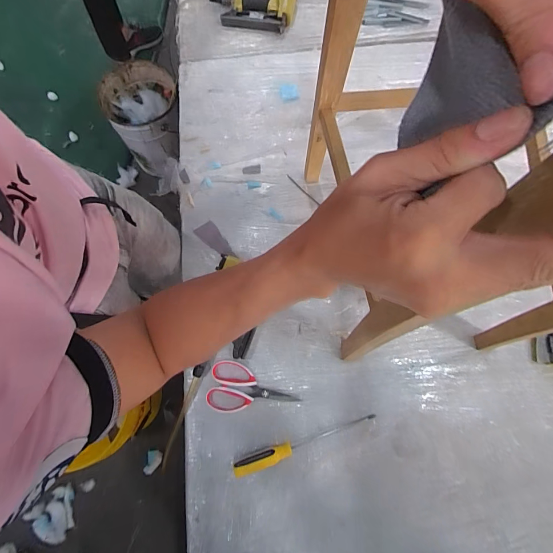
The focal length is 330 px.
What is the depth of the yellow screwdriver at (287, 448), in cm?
64.2
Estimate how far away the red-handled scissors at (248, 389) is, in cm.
67.8
